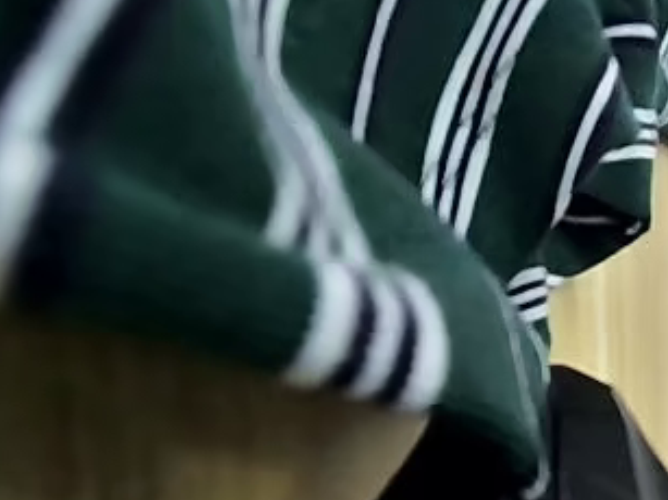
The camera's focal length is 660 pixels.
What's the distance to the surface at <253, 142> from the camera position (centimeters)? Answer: I'd say 7.1 centimeters.
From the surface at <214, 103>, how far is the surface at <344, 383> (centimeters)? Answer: That's roughly 2.9 centimeters.
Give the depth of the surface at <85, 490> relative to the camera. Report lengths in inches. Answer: Its depth is about 3.0 inches.
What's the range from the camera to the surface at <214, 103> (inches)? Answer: Close to 2.7 inches.
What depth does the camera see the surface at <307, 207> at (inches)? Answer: 2.8 inches.
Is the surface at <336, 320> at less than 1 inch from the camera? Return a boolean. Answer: false
